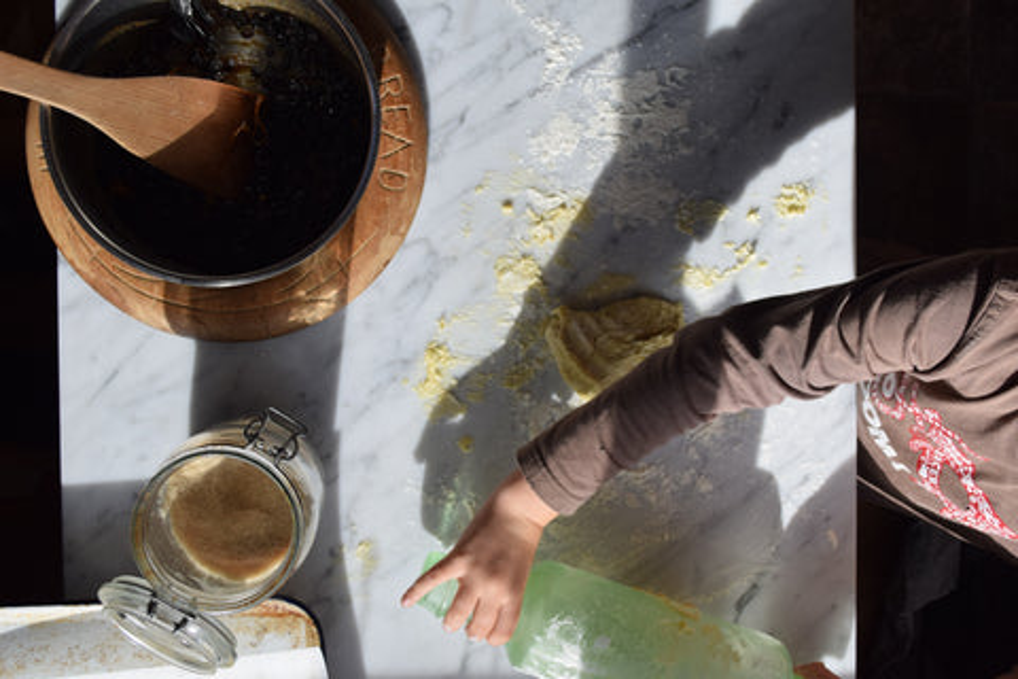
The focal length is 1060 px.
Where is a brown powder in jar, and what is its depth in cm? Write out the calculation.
Location: (230, 516)
Edge pixels: (177, 469), (278, 563)
Span in the image = sqrt((278 - 177)^2 + (563 - 469)^2) = 138 px
True span ≈ 8.9 cm
Depth = focal length * true span / span in the image = 1060 * 8.9 / 138 = 68.4 cm
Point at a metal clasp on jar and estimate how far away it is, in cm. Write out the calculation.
Location: (274, 436)
Edge pixels: (244, 427), (300, 442)
Span in the image = sqrt((300 - 244)^2 + (442 - 427)^2) = 58 px
True span ≈ 3.8 cm
Depth = focal length * true span / span in the image = 1060 * 3.8 / 58 = 69.4 cm
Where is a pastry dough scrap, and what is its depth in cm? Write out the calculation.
Location: (609, 340)
Edge pixels: (556, 359), (681, 310)
Span in the image = sqrt((681 - 556)^2 + (359 - 310)^2) = 134 px
True span ≈ 9.5 cm
Depth = focal length * true span / span in the image = 1060 * 9.5 / 134 = 75.1 cm
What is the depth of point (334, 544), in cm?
75.0
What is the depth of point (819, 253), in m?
0.770
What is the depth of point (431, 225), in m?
0.746
